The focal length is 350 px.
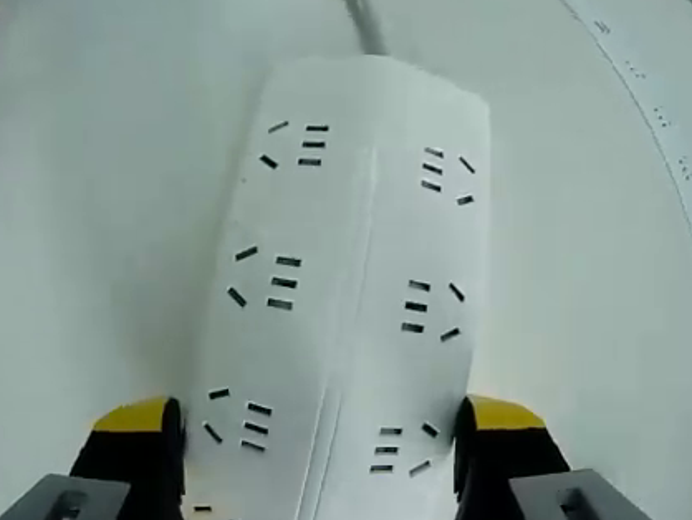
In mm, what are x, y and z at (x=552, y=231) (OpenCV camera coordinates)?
(93, -12, 137)

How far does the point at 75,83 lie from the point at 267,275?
163 millimetres

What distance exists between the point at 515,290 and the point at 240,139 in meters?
0.128

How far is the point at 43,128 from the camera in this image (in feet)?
0.418

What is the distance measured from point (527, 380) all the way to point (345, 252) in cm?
9.5

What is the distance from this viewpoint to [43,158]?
0.125 meters

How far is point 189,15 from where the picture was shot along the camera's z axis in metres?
0.143

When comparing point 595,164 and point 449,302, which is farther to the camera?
point 595,164

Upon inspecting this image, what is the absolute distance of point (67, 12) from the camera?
14.1cm

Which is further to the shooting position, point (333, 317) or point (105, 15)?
point (105, 15)

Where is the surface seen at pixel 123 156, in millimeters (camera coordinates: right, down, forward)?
(-98, -46, 128)

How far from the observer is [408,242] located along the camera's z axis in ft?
0.371

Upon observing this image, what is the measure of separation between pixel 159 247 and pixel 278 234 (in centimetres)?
5.2

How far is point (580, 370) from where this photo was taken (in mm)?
130

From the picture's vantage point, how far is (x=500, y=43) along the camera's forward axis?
0.500 feet

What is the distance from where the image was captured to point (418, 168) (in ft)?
0.386

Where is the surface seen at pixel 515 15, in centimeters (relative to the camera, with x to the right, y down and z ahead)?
(10.8, -14.9, 15.9)

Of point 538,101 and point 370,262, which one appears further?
point 538,101

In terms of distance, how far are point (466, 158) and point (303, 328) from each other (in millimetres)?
86

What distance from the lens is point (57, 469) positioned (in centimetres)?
10.4

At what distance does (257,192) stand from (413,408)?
8.9 cm
